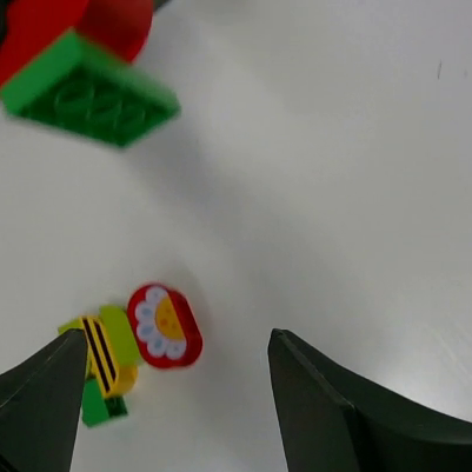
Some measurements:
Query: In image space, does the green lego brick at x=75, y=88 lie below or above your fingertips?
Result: Above
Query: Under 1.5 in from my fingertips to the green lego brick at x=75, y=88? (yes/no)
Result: No
